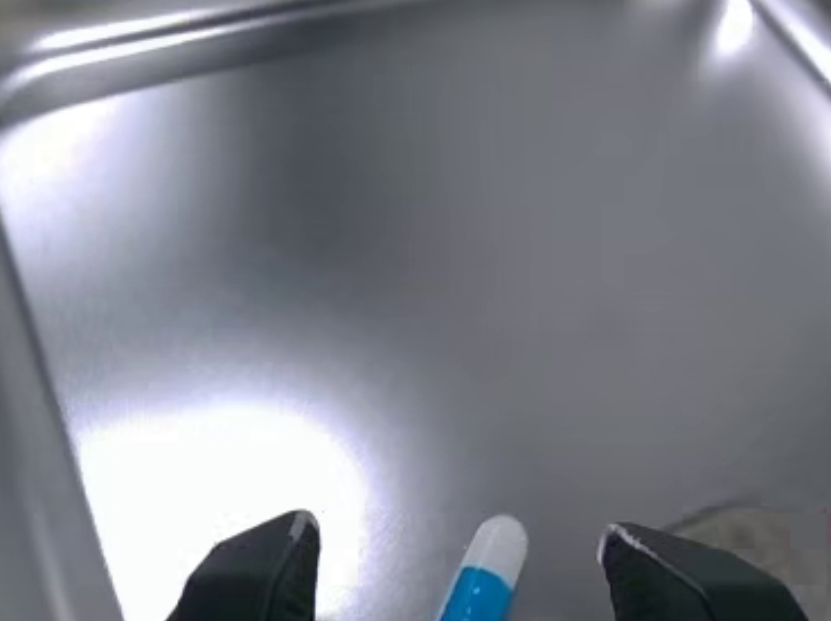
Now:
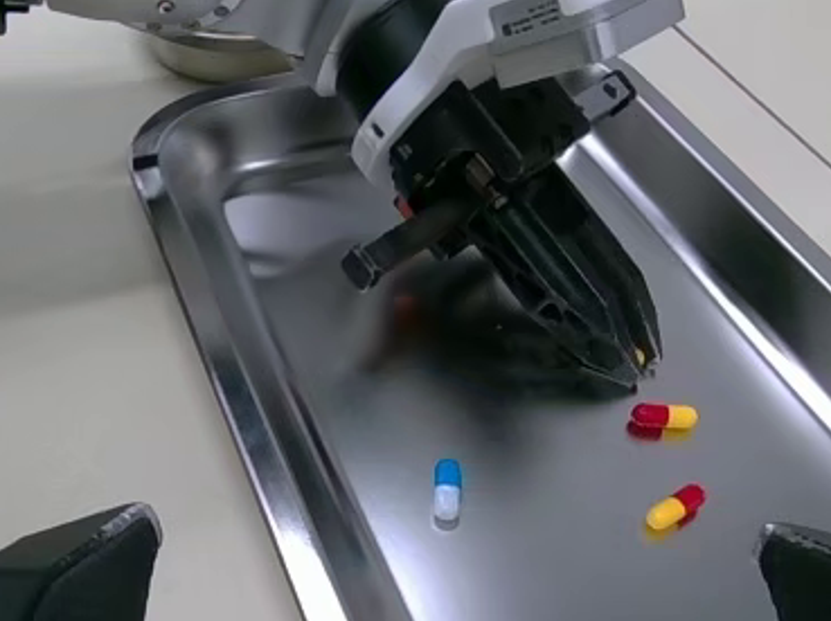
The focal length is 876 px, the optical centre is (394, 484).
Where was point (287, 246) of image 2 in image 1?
[111, 250]
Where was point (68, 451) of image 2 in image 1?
out of view
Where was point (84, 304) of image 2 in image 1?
out of view
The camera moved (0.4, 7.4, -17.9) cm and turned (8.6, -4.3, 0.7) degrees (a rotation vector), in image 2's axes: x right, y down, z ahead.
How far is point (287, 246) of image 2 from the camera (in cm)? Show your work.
In image 1: (111, 250)
Lens distortion: small
Without the rotation = (111, 250) rotated by (-8.6, 4.3, -0.7) degrees = (187, 393)
Disparity in y = 393 - 246 = 147 px
Pixels from centre = 393 - 484 = -91 px
Depth = (focal length · move down - pixels from centre · move ahead) / disparity = (876 · 7.4 - (-91) · (-17.9)) / 147 = (6482.4 - 1628.9) / 147 = 4853.5 / 147 = 33.0 cm
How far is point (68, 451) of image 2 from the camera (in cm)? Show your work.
In image 1: out of view, so can't triangulate
Estimated depth ≈ 28.0 cm
